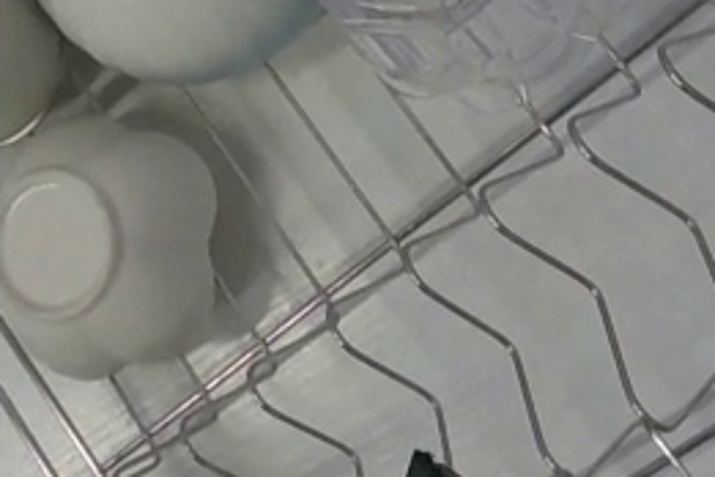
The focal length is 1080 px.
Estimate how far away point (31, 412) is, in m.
0.465
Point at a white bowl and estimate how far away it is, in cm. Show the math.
Location: (99, 226)
Edge pixels: (97, 119), (97, 376)
Size in pixels = 376 - 119 = 257 px
Actual size: about 9.3 cm
Depth = focal length * actual size / size in pixels = 1080 * 9.3 / 257 = 39.1 cm
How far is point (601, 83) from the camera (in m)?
0.346
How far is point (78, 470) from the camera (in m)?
0.459
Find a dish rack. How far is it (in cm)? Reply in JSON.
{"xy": [713, 300], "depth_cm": 34.9}
